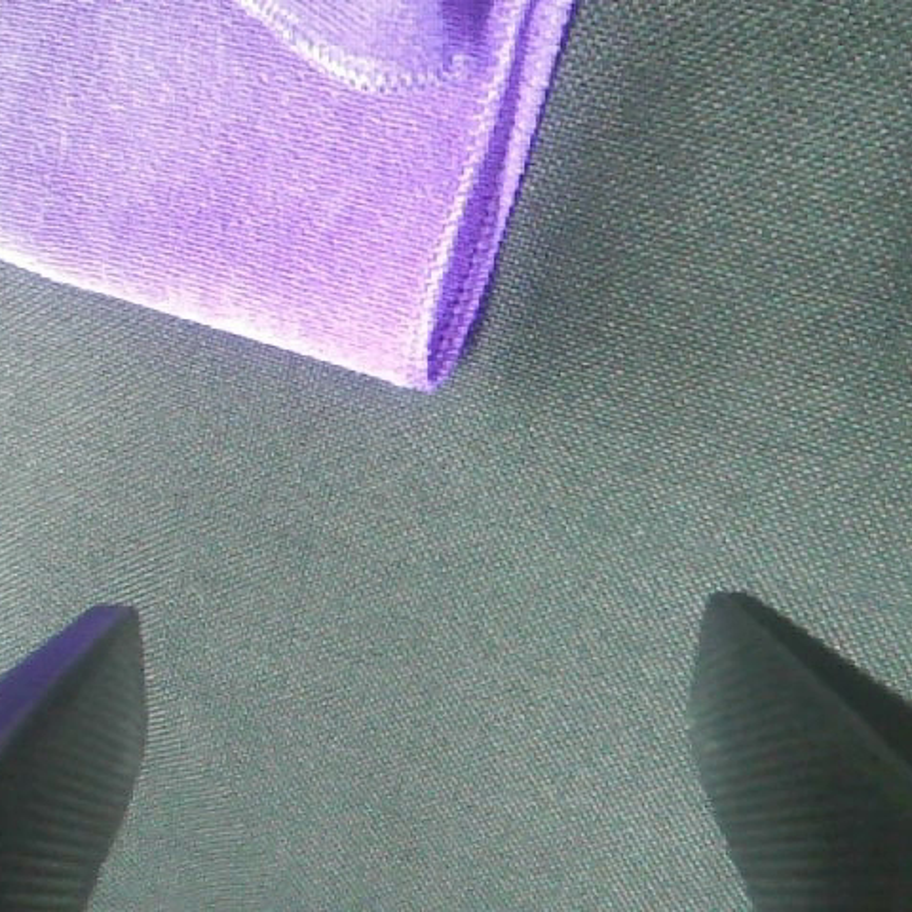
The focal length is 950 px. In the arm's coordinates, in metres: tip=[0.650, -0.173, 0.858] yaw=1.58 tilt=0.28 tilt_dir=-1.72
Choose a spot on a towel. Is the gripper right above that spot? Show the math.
Towel: at (280, 171)
Going straight down, the gripper lands at: (539, 397)
Gap right in the image ≈ -0.065 m
Gap up in the image ≈ 0.053 m
Image right, in the arm's axes = (cos(yaw), sin(yaw)) = (cos(1.58), sin(1.58)) = (-0.009, 1.000)
Image up, in the arm's axes = (-sin(yaw), cos(yaw)) = (-1.000, -0.009)
Move = gap right * image right + gap up * image up = -0.065 * (-0.009, 1.000) + 0.053 * (-1.000, -0.009) = (-0.052, -0.065) m
Goal = tip + move = (0.650, -0.173) + (-0.052, -0.065) = (0.598, -0.238) m
Distance to move = sqrt((-0.052)^2 + (-0.065)^2) = 0.083 m
Lined up (within 0.02 m)? 0.083 >= 0.02, so no
